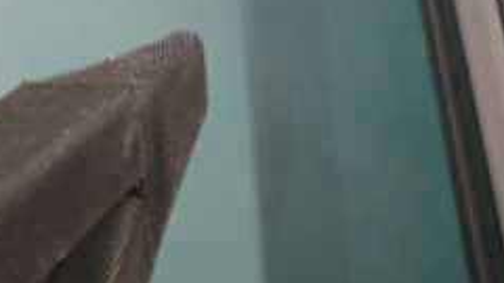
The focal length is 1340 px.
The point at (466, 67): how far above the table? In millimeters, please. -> roughly 34 mm
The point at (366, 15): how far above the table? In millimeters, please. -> roughly 0 mm
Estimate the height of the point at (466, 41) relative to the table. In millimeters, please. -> roughly 35 mm
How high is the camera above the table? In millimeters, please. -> roughly 177 mm
